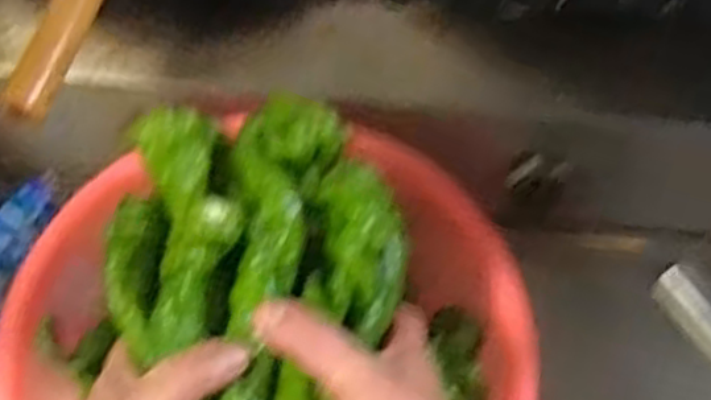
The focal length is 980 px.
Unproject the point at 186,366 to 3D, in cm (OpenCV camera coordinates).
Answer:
(-8.1, 8.0, 46.9)

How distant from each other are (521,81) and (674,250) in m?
0.17

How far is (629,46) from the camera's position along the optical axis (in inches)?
26.90

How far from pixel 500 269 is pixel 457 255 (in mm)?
30

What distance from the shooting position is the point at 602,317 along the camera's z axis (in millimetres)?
706

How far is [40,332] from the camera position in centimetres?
62.2

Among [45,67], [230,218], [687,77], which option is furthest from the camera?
[687,77]

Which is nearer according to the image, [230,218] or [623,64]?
[230,218]

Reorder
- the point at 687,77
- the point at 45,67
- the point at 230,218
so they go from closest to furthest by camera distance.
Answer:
the point at 230,218, the point at 45,67, the point at 687,77

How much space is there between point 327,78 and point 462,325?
20.3 centimetres

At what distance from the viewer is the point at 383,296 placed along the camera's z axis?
0.53 m

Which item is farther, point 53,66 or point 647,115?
point 647,115

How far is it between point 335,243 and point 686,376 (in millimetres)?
310

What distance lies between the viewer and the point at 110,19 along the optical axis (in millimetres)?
673

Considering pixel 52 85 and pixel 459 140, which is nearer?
pixel 52 85

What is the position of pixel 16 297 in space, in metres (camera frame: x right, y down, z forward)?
(-0.214, 0.062, 0.622)

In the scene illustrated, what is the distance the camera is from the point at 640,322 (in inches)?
27.38

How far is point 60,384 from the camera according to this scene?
627 millimetres

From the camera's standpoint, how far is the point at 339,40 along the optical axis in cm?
68.6

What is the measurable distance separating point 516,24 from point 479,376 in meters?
0.25

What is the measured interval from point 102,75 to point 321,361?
30.0 cm

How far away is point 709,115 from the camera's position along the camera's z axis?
674mm

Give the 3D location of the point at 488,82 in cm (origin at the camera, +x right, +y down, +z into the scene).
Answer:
(9.4, -8.1, 69.3)
